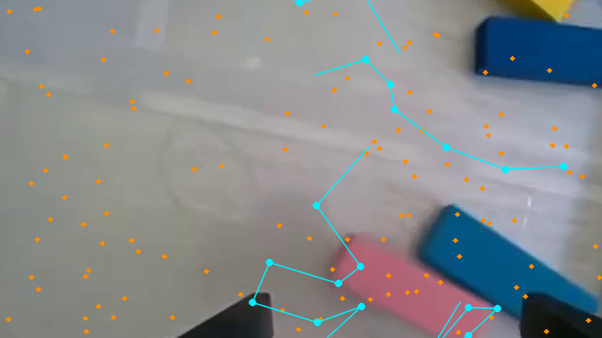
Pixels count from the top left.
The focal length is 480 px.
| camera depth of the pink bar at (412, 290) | 22cm. |
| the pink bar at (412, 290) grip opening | 3cm. |
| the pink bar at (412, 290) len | 8cm. |
